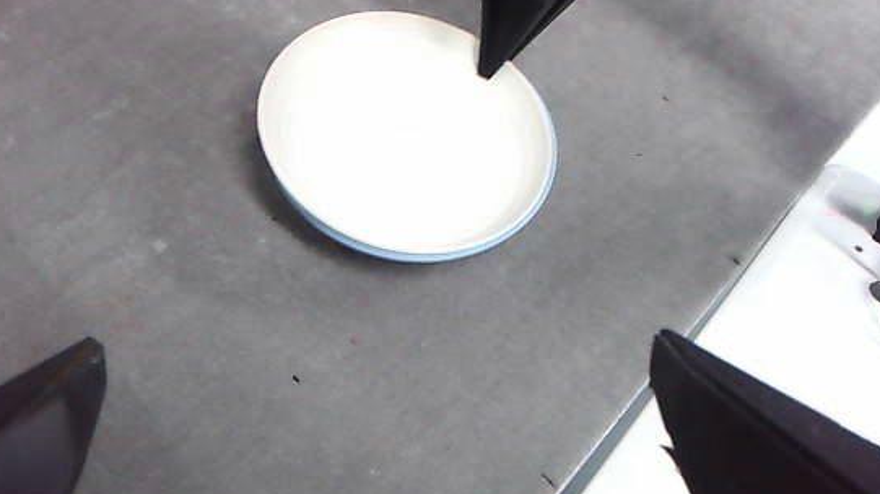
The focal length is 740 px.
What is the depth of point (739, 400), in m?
0.10
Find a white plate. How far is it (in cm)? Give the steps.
Location: (413, 160)
Edge pixels: (269, 70), (541, 205)
Size in pixels = sqrt((541 - 269)^2 + (205 - 70)^2) = 304 px
Actual size: about 21.1 cm
Distance from the camera = focal length * actual size / size in pixels = 740 * 21.1 / 304 = 51.4 cm
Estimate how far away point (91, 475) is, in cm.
40.9
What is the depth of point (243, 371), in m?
0.45
